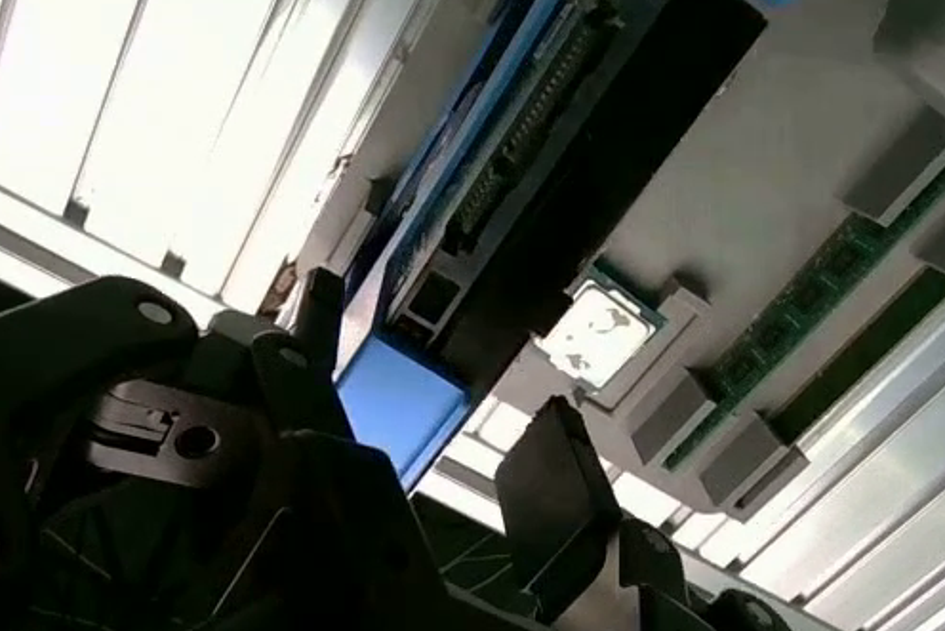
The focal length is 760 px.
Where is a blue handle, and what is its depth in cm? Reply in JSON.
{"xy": [395, 395], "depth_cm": 12.9}
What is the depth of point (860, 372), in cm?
26.7
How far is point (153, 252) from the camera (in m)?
0.283
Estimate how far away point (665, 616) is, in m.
0.096
